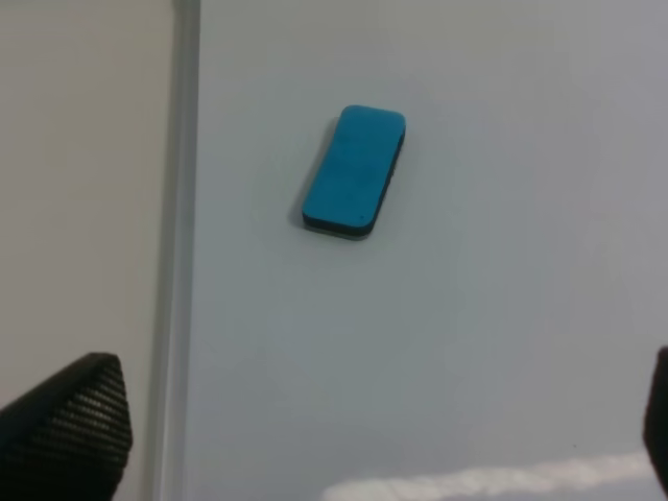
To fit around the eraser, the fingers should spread 1.9 inches.
